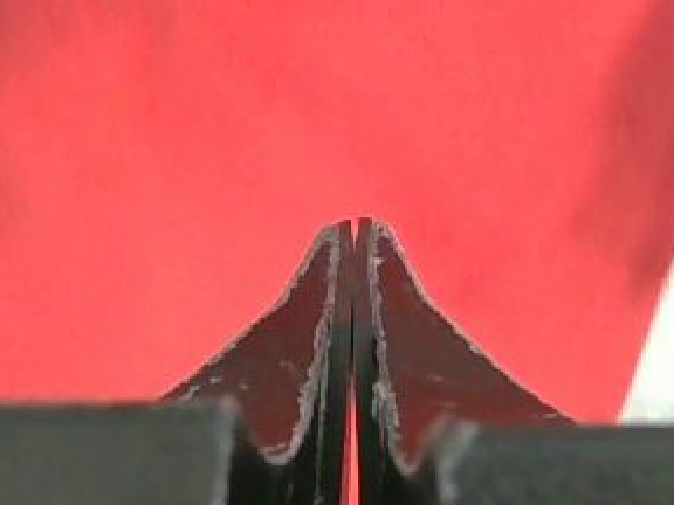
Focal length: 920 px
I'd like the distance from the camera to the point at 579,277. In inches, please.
12.8in
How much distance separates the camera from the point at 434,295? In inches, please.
11.3in
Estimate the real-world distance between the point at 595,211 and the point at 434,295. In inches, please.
2.7in
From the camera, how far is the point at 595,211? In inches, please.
12.3in
